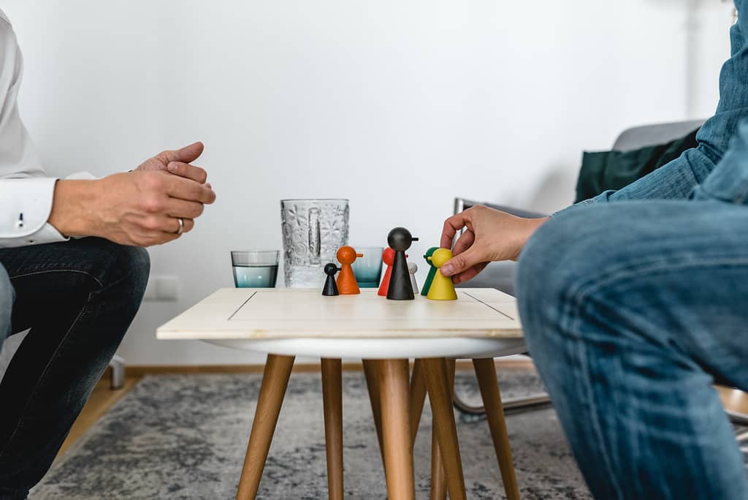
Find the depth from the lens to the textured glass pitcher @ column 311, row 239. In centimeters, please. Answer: Somewhere near 171.2 cm.
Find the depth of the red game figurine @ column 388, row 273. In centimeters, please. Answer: Somewhere near 159.6 cm.
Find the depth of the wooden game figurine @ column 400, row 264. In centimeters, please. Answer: Somewhere near 152.5 cm.
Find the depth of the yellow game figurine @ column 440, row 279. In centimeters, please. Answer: Somewhere near 152.6 cm.
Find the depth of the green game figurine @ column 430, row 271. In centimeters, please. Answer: Somewhere near 157.7 cm.
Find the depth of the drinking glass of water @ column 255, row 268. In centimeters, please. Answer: Somewhere near 170.4 cm.
